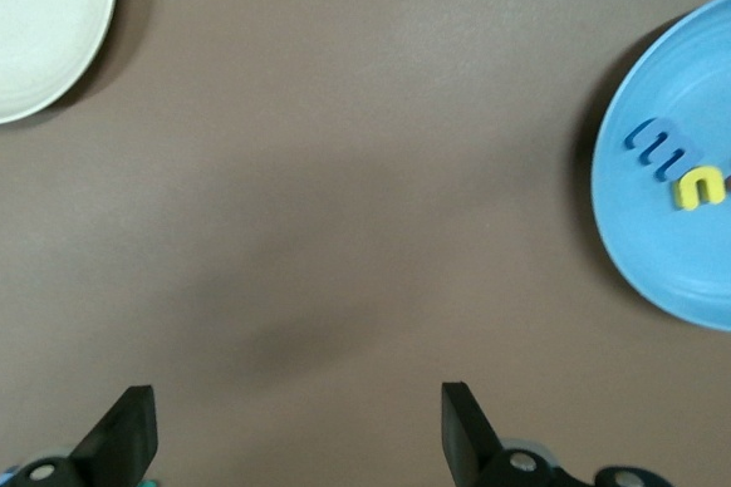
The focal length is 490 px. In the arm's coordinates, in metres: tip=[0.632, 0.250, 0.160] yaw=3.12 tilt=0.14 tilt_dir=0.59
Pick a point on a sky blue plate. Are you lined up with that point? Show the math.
Sky blue plate: at (668, 249)
Where the gripper would land: (340, 256)
Offset right in the image ≈ 0.203 m
Offset up in the image ≈ 0.009 m
Image right, in the arm's axes = (cos(yaw), sin(yaw)) = (cos(3.12), sin(3.12)) = (-1.000, 0.022)
Image up, in the arm's axes = (-sin(yaw), cos(yaw)) = (-0.022, -1.000)
Move = offset right × image right + offset up × image up = 0.203 × (-1.000, 0.022) + 0.009 × (-0.022, -1.000) = (-0.203, -0.005) m
New position = tip + move = (0.632, 0.250) + (-0.203, -0.005) = (0.429, 0.245) m
Length of the move = √((-0.203)² + (-0.005)²) = 0.203 m
Lined up (within 0.02 m)? 0.203 ≥ 0.02, so no
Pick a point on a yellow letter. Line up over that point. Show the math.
Yellow letter: at (701, 183)
Where the gripper would land: (340, 256)
Offset right in the image ≈ 0.216 m
Offset up in the image ≈ 0.050 m
Image right, in the arm's axes = (cos(yaw), sin(yaw)) = (cos(3.12), sin(3.12)) = (-1.000, 0.022)
Image up, in the arm's axes = (-sin(yaw), cos(yaw)) = (-0.022, -1.000)
Move = offset right × image right + offset up × image up = 0.216 × (-1.000, 0.022) + 0.050 × (-0.022, -1.000) = (-0.217, -0.045) m
New position = tip + move = (0.632, 0.250) + (-0.217, -0.045) = (0.415, 0.205) m
Length of the move = √((-0.217)² + (-0.045)²) = 0.222 m
Lined up already (within 0.02 m)? 0.222 ≥ 0.02, so no
